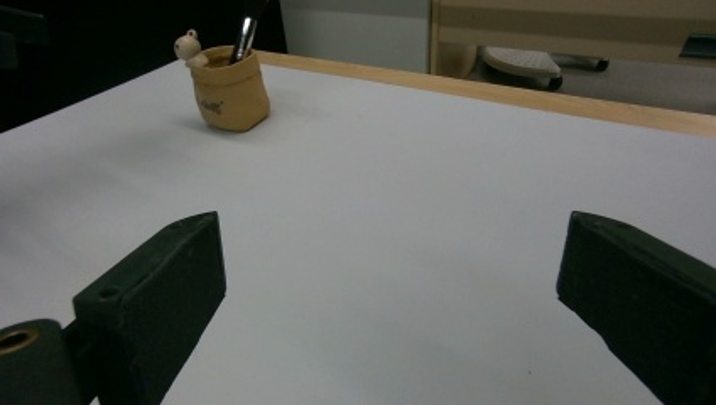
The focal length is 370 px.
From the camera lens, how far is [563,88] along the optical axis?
1.757 metres

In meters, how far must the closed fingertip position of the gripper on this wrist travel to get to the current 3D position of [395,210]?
0.191

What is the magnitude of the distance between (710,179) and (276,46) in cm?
164.5

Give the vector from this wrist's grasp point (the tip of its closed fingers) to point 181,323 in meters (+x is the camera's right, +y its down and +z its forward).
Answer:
(-0.043, 0.017, -0.041)

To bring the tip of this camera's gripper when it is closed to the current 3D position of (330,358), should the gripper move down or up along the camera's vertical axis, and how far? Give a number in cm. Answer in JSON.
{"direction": "down", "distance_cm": 8.4}

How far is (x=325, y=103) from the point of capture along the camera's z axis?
0.465 m

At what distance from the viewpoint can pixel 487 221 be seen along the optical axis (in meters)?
0.283

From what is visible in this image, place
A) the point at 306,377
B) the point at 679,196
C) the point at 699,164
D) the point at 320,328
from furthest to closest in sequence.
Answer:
the point at 699,164
the point at 679,196
the point at 320,328
the point at 306,377

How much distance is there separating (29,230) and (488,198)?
15.75 inches

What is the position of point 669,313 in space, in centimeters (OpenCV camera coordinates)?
(5.6, 2.0, 6.6)

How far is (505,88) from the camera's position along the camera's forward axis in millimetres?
497

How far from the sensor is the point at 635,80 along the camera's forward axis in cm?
175.0

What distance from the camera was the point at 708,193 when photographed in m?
0.284

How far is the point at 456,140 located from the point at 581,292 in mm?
303

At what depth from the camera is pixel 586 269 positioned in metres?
0.084

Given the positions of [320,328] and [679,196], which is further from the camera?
[679,196]

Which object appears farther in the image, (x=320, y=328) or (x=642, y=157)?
(x=642, y=157)

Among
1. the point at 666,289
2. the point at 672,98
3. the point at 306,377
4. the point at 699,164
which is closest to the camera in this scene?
the point at 666,289

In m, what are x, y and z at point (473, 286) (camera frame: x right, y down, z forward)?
(0.076, 0.055, 0.240)

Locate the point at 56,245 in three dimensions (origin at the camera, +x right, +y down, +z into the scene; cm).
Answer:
(-25.1, 3.6, 30.4)

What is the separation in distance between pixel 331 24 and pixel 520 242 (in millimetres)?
1587

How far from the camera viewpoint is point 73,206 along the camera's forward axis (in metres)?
0.344

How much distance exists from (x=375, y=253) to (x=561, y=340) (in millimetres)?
126

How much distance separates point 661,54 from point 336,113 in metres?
1.261

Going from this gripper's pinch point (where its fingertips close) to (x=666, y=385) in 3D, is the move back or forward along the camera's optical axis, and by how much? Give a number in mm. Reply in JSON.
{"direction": "back", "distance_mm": 45}

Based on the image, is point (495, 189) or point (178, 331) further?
point (495, 189)

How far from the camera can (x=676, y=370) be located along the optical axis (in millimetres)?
65
